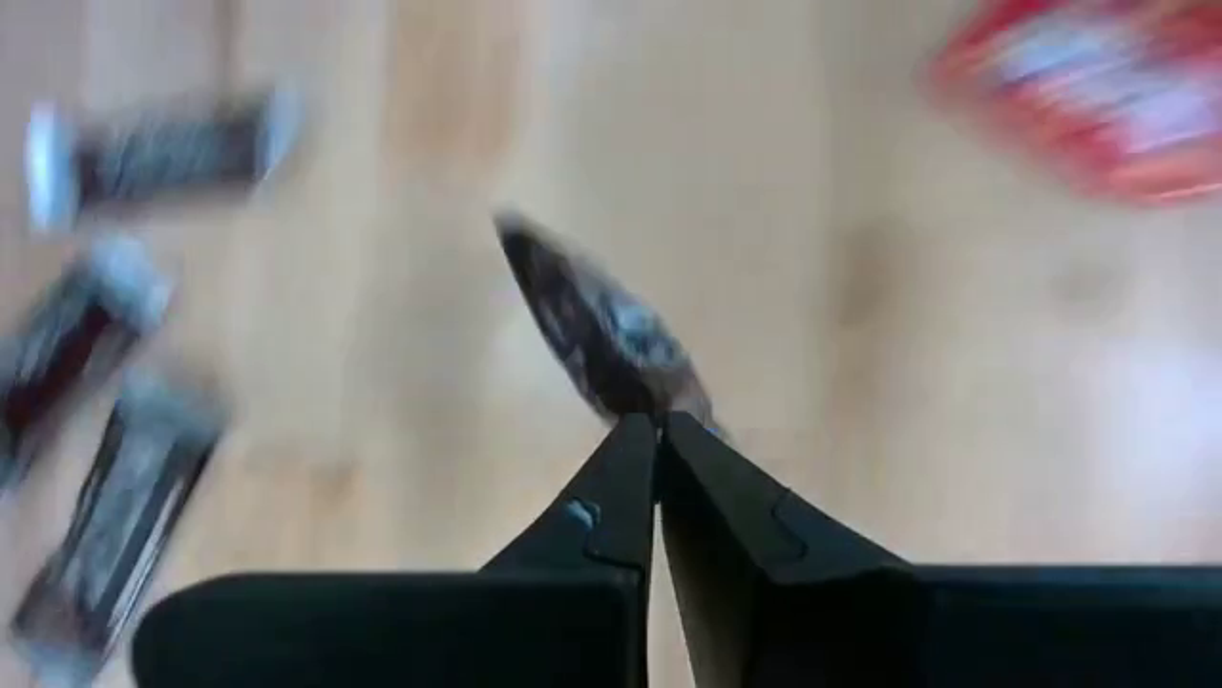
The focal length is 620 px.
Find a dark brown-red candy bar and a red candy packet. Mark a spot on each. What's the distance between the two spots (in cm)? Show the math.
Dark brown-red candy bar: pixel (167, 421), depth ≈ 17.5 cm
Red candy packet: pixel (1089, 75), depth ≈ 17.1 cm
Gap across the image ≈ 27.7 cm
Depth gap = 17.5 - 17.1 = 0.4 cm
Total distance = √(gap across the image² + depth gap²) = √(27.7² + 0.4²) = 27.7 cm
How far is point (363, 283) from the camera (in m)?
0.18
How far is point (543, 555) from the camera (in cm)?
6.0
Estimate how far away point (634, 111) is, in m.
0.18
